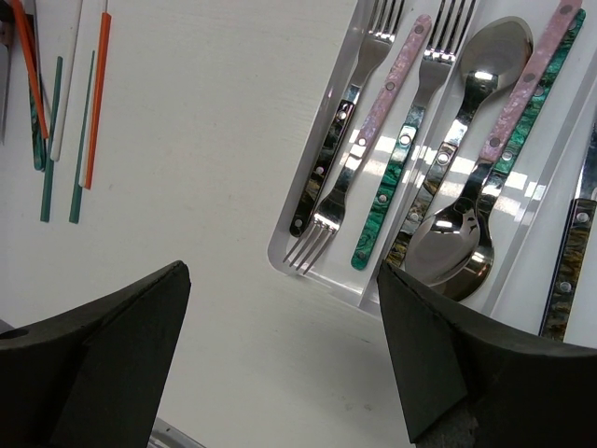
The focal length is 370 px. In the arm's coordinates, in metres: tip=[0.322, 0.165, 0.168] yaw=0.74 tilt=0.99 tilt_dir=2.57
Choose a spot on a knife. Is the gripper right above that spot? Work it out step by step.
Knife: at (581, 215)
Where the gripper would land: (356, 261)
Offset right in the picture ~ 0.149 m
Offset up in the picture ~ 0.032 m
Picture right, in the arm's axes = (cos(yaw), sin(yaw)) = (cos(0.74), sin(0.74)) = (0.738, 0.674)
Picture up, in the arm's axes = (-sin(yaw), cos(yaw)) = (-0.674, 0.738)
Move = offset right * picture right + offset up * picture up = 0.149 * (0.738, 0.674) + 0.032 * (-0.674, 0.738) = (0.088, 0.124) m
Goal = tip + move = (0.322, 0.165) + (0.088, 0.124) = (0.410, 0.289) m
Length of the move = sqrt(0.088**2 + 0.124**2) = 0.152 m
Lined up (within 0.02 m)? 0.152 >= 0.02, so no
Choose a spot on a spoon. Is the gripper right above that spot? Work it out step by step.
Spoon: at (442, 245)
Where the gripper would land: (356, 261)
Offset right in the picture ~ 0.063 m
Offset up in the picture ~ 0.013 m
Picture right, in the arm's axes = (cos(yaw), sin(yaw)) = (cos(0.74), sin(0.74)) = (0.738, 0.674)
Picture up, in the arm's axes = (-sin(yaw), cos(yaw)) = (-0.674, 0.738)
Move = offset right * picture right + offset up * picture up = 0.063 * (0.738, 0.674) + 0.013 * (-0.674, 0.738) = (0.038, 0.052) m
Goal = tip + move = (0.322, 0.165) + (0.038, 0.052) = (0.360, 0.217) m
Length of the move = sqrt(0.038**2 + 0.052**2) = 0.064 m
Lined up (within 0.02 m)? 0.064 >= 0.02, so no
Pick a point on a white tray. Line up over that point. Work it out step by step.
White tray: at (351, 285)
Where the gripper would land: (356, 261)
Offset right in the picture ~ -0.005 m
Offset up in the picture ~ -0.019 m
Picture right, in the arm's axes = (cos(yaw), sin(yaw)) = (cos(0.74), sin(0.74)) = (0.738, 0.674)
Picture up, in the arm's axes = (-sin(yaw), cos(yaw)) = (-0.674, 0.738)
Move = offset right * picture right + offset up * picture up = -0.005 * (0.738, 0.674) + (-0.019) * (-0.674, 0.738) = (0.009, -0.017) m
Goal = tip + move = (0.322, 0.165) + (0.009, -0.017) = (0.331, 0.148) m
Length of the move = sqrt(0.009**2 + (-0.017)**2) = 0.019 m
Lined up already (within 0.02 m)? 0.019 < 0.02, so yes
